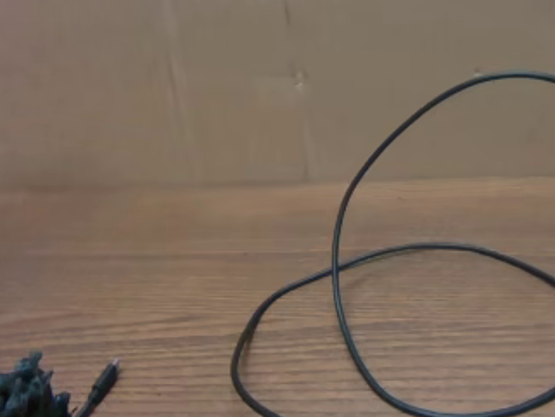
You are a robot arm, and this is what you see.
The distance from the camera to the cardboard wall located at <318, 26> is 58.5 cm.
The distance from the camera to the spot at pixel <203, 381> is 38.6 cm.
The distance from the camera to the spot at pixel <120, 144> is 71.7 cm.
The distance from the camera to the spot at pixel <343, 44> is 58.5 cm.
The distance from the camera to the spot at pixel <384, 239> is 51.1 cm.
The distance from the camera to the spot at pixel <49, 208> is 71.4 cm.
